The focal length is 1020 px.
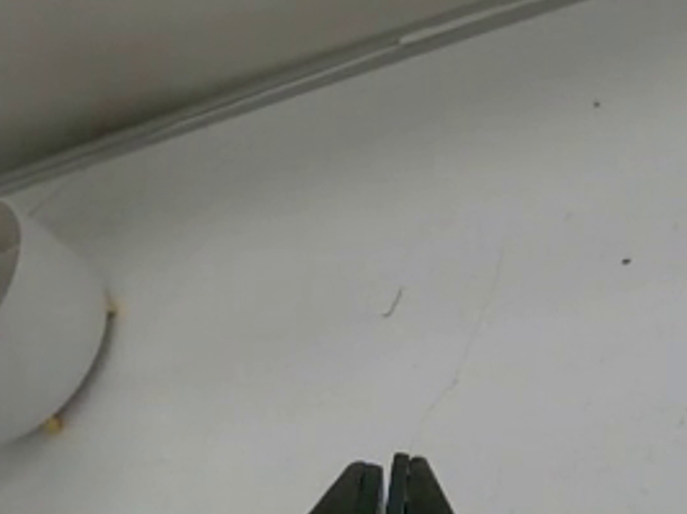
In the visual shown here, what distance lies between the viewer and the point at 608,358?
19.09 inches

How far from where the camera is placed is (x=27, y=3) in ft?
2.528

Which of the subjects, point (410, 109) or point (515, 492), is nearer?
point (515, 492)

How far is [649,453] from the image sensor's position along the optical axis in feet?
1.466

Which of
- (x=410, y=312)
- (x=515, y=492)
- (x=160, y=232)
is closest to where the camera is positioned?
(x=515, y=492)

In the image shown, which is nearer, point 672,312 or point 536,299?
point 672,312

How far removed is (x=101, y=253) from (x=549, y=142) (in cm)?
34.9

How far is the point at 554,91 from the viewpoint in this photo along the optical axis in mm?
604

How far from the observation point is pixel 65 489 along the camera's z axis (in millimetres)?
642

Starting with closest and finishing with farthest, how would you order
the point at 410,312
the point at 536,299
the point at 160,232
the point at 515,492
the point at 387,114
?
the point at 515,492
the point at 536,299
the point at 410,312
the point at 387,114
the point at 160,232

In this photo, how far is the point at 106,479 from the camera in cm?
62.8

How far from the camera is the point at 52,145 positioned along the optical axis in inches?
36.81

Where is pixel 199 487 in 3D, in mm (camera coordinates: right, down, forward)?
(-82, 133, 583)

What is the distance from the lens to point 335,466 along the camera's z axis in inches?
21.18

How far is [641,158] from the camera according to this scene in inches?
21.32

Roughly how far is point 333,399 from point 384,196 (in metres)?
0.138

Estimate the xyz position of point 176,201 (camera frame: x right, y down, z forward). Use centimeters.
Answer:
(-11.8, -3.8, 74.7)

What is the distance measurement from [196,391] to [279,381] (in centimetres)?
6.2

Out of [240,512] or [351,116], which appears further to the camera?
[351,116]

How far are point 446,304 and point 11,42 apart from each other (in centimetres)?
44.3

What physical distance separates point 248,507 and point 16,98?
1.553ft

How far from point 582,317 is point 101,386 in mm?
333

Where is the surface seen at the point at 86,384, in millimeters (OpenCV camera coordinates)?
(-170, 86, 687)
